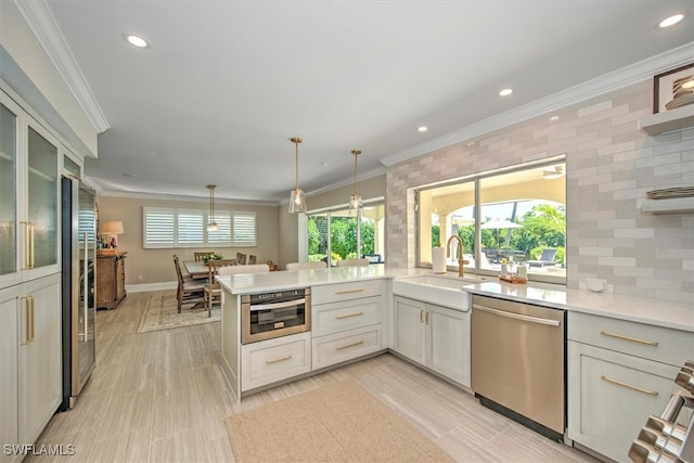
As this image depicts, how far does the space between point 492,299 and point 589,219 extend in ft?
3.27

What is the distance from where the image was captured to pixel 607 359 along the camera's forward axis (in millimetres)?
1609

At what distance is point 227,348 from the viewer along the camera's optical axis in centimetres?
265

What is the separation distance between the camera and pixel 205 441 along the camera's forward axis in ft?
6.03

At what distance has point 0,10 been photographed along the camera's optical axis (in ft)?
4.12

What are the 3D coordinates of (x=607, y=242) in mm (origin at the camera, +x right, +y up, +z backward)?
(1966, -82, -2100)

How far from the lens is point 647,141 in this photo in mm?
1920

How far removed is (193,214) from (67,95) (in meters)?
6.33

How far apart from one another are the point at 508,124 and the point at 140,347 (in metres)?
4.81

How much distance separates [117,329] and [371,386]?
3949 mm

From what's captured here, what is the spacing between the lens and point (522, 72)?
6.58 ft

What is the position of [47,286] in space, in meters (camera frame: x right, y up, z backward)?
(-2.03, -0.37, -1.88)

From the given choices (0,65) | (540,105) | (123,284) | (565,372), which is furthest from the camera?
(123,284)

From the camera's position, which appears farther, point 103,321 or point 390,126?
point 103,321

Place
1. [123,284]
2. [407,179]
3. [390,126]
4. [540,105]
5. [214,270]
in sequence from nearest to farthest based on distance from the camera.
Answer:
[540,105]
[390,126]
[407,179]
[214,270]
[123,284]

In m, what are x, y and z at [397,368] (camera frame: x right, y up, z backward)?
(0.52, -1.41, -2.87)

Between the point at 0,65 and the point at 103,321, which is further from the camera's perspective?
the point at 103,321

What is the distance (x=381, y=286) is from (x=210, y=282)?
10.1 feet

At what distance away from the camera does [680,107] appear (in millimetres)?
1658

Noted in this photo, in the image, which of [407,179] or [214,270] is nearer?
[407,179]

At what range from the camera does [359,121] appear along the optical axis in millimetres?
2902

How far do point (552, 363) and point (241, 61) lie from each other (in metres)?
2.88

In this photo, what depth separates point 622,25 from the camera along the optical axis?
1553mm
